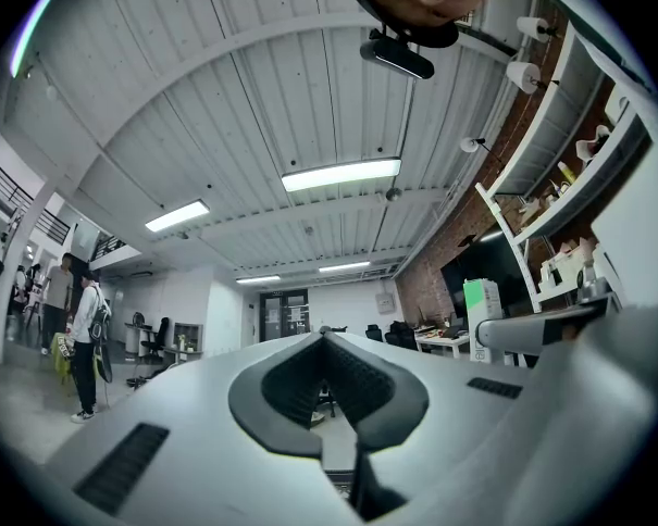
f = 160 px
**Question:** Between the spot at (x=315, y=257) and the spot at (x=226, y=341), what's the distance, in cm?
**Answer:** 324.0 cm.

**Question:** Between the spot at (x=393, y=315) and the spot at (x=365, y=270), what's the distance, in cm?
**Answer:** 169.7 cm.

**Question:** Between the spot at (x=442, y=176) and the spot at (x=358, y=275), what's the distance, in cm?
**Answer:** 367.1 cm.

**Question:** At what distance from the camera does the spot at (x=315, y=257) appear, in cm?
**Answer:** 415.7 cm.

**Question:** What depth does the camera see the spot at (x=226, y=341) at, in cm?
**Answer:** 362.2 cm.

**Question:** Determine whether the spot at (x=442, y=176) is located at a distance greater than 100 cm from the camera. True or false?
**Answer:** True.

